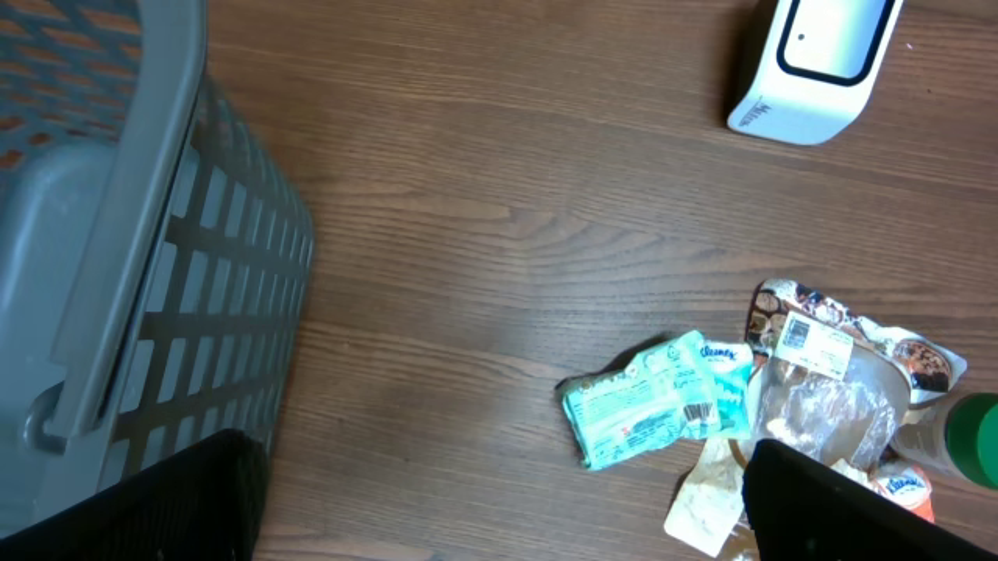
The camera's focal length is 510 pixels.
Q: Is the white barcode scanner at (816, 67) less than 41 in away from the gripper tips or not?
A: yes
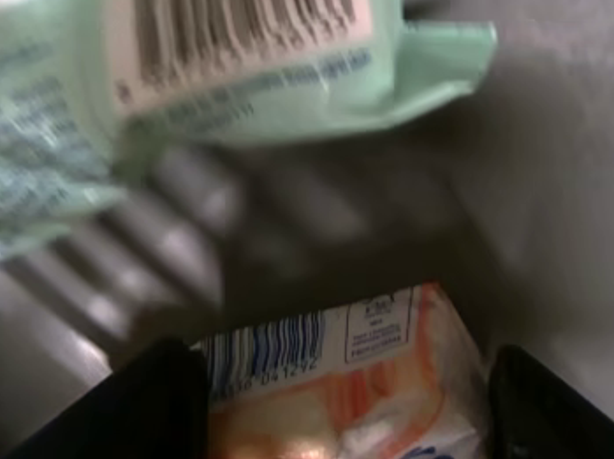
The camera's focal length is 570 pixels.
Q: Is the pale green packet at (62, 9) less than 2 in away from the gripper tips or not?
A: no
